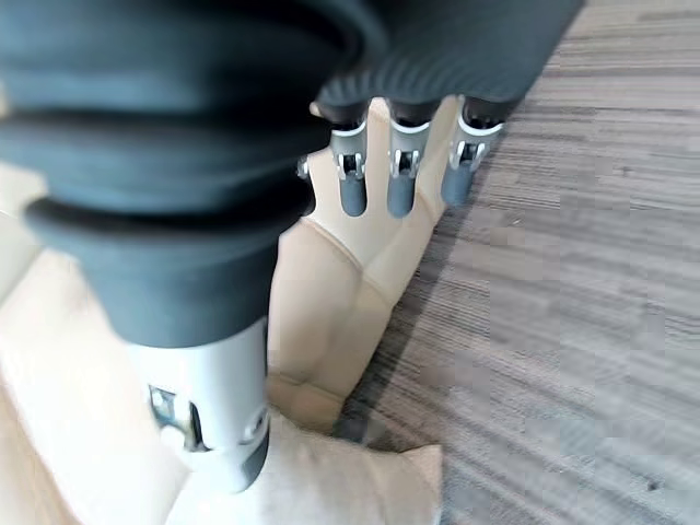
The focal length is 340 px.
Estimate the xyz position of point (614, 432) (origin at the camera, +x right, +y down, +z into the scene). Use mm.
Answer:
(395, 218, 487)

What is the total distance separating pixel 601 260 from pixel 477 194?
0.857 ft

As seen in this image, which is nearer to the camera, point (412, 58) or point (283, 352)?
point (412, 58)

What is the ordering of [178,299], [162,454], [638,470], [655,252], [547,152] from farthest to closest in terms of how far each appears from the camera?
[547,152] > [655,252] > [638,470] > [162,454] > [178,299]

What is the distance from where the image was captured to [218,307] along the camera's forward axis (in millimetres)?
66

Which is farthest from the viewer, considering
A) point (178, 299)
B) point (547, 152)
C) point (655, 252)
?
point (547, 152)

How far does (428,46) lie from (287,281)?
1.125 ft

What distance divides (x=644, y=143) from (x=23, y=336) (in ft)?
3.642

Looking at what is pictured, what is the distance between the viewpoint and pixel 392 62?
66mm

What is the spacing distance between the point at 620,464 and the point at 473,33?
0.624 meters

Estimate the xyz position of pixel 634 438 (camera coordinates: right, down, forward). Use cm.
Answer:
(41.5, 22.1, 47.5)

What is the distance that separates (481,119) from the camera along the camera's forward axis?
11.9cm

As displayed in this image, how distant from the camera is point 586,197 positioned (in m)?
0.645

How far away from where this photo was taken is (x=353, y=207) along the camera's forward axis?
0.583ft

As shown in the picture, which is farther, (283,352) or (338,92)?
(283,352)

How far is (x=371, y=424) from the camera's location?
62.1 centimetres

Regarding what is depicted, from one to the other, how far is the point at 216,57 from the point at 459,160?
0.423 ft

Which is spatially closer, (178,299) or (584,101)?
(178,299)

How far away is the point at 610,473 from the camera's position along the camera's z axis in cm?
47.0

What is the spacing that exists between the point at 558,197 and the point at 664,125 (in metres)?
0.235

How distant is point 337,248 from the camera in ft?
1.438

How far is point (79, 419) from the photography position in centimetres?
38.3

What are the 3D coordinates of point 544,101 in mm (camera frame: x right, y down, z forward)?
(469, -400, 776)
